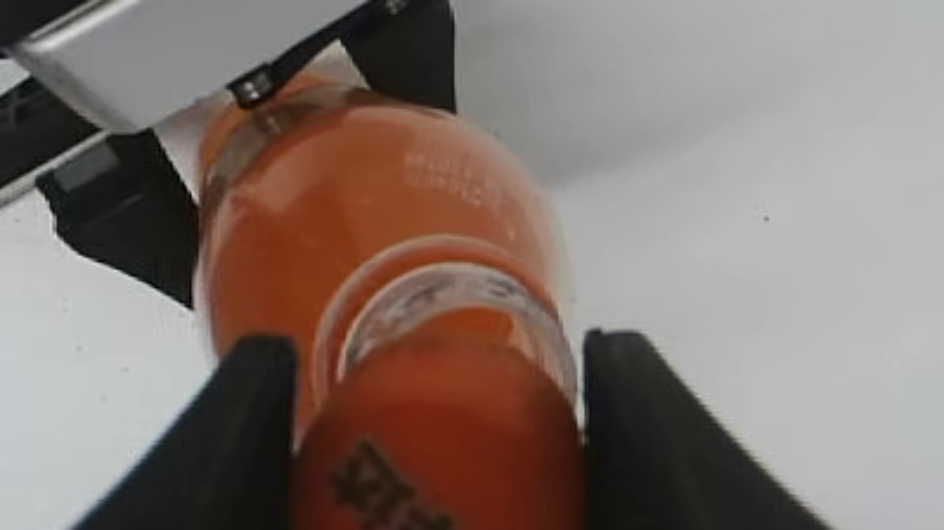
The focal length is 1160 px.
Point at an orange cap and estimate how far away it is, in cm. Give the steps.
Position in the image: (441, 472)
Edge pixels: (294, 500), (583, 500)
Size in the image = 583 − 294 = 289 px
Physical size ≈ 2.6 cm
Distance = focal length × physical size ÷ size in the image = 1160 × 2.6 ÷ 289 = 10.4 cm
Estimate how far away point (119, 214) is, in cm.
24.3
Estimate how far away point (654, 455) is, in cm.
9.2
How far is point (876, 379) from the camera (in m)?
0.385
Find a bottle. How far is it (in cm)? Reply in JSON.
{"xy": [379, 235], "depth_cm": 14.6}
